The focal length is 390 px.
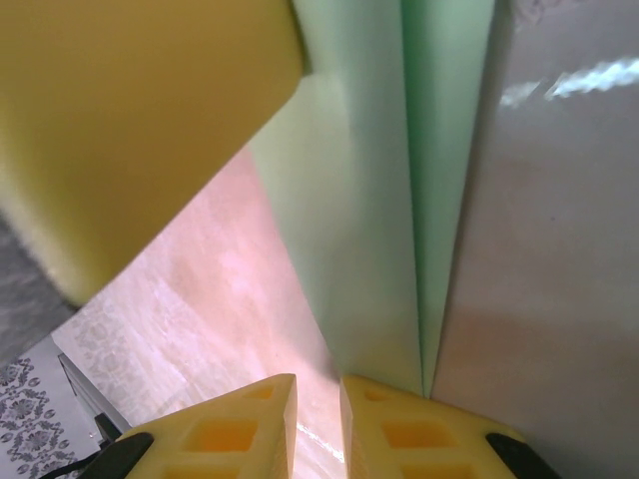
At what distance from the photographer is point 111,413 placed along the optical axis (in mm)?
391

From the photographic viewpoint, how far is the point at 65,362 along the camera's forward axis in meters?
0.56

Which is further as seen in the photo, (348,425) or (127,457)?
(348,425)

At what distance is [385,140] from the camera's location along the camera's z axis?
0.06 m

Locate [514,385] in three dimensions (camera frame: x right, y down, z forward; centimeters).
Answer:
(3.1, 2.2, 6.2)

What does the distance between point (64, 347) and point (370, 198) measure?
556 mm

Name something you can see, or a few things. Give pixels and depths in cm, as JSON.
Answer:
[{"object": "paper", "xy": [379, 200], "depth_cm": 6.6}]

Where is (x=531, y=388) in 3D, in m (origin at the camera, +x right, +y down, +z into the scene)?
(0.033, 0.022, 0.060)

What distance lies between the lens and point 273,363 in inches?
4.55

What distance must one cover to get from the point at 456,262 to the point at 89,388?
52.7 cm

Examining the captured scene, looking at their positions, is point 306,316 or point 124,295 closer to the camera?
point 306,316

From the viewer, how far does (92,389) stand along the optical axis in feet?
1.45

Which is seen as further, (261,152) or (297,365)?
(297,365)

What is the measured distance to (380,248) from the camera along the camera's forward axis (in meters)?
0.07

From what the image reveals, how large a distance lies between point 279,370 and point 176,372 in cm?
9.7

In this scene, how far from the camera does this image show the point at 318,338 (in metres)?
0.10

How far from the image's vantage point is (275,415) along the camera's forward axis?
6.9cm

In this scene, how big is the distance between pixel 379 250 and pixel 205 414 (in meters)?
0.04
